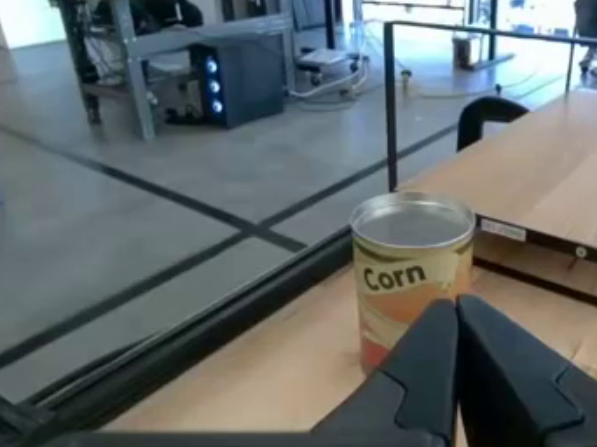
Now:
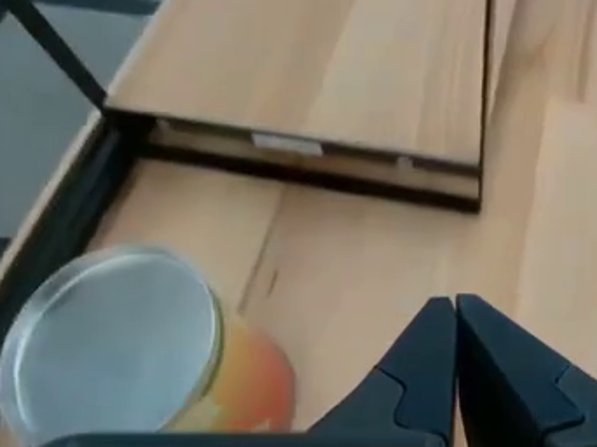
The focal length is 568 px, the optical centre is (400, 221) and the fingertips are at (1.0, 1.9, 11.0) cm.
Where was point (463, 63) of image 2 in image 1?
out of view
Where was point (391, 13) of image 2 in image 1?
[586, 188]
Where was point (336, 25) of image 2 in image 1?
[548, 187]
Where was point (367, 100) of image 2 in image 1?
[563, 218]
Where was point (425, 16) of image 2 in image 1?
out of view
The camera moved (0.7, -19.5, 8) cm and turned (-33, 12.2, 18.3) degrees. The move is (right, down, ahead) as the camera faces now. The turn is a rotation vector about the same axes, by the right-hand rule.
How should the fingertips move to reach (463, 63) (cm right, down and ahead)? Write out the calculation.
In image 1: out of view, so can't triangulate
Estimated depth ≈ 28.5 cm
Right of the camera = (x - centre x) * depth / focal length = (463 - 400) * 28.5 / 568 = 3.2 cm
Down from the camera = (y - centre y) * depth / focal length = (63 - 221) * 28.5 / 568 = -7.9 cm
From the fingertips = (right, down, depth) - fingertips = (3.2, -7.9, 28.5) - (1.0, 1.9, 11.0) = (2.2, -9.8, 17.5) cm
If I closed now, would that point be between the fingertips? no
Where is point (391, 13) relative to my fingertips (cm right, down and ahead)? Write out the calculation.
In image 1: (586, 188)
Lens distortion: small
With the camera's turn undone = (586, 188) rotated by (33, -12.2, -18.3) degrees = (404, -235)
Parallax in y = -235 - 13 = -248 px
Pixels from centre = -235 - 221 = -456 px
Depth = (focal length * move down - pixels from centre * move ahead) / parallax = (568 * (-19.5) - (-456) * 8) / (-248) = (-11076 - (-3648)) / (-248) = -7428 / (-248) = 30.0 cm
Right of the camera = (x - centre x) * depth / focal length = (391 - 400) * 30.0 / 568 = -0.5 cm
Down from the camera = (y - centre y) * depth / focal length = (13 - 221) * 30.0 / 568 = -11.0 cm
From the fingertips = (right, down, depth) - fingertips = (-0.5, -11.0, 30.0) - (1.0, 1.9, 11.0) = (-1.5, -12.9, 19.0) cm
If I closed now, would that point be between the fingertips? no
